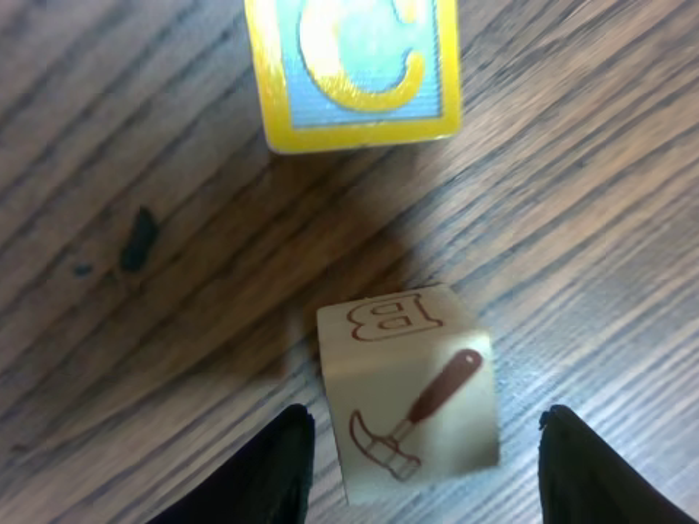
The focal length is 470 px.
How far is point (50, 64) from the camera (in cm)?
8.3
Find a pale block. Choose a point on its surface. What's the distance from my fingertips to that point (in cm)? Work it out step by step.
Where the fingertips would meet: pixel (415, 430), depth ≈ 9.5 cm
Pale block: pixel (405, 342), depth ≈ 8.3 cm
Ahead = object depth − fingertip depth = 8.3 − 9.5 = -1.2 cm
Right of the fingertips ≈ -0.2 cm
Down from the fingertips ≈ -2.0 cm
Distance = √(ahead² + right² + down²) = √((-1.2)² + (-0.2)² + (-2.0)²) = 2.3 cm
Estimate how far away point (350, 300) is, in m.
0.11
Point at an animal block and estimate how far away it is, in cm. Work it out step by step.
Pixel: (356, 57)
Opposite edges: (257, 76), (459, 76)
Apparent size = 459 − 257 = 202 px
Physical size ≈ 2.9 cm
Distance = focal length × physical size ÷ apparent size = 470 × 2.9 ÷ 202 = 6.7 cm
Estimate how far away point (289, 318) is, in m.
0.10
